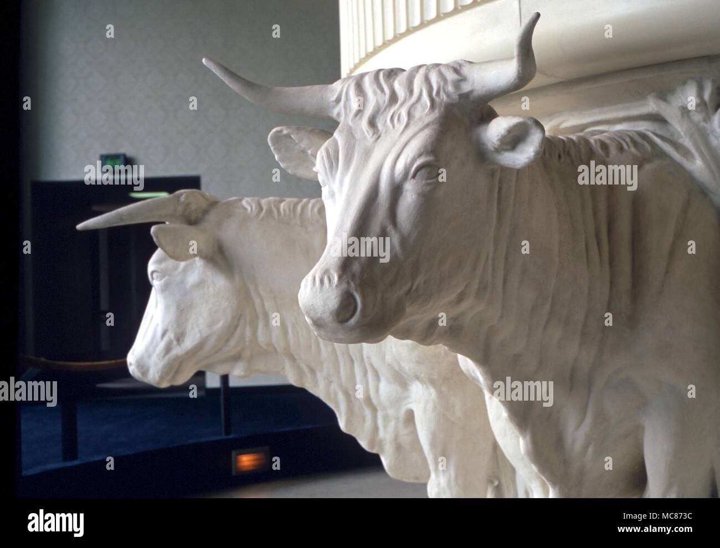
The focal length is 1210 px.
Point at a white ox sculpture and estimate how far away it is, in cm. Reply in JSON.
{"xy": [247, 338], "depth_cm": 305.8}
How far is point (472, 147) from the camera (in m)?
1.918
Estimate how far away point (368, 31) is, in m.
2.182
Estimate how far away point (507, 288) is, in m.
2.026
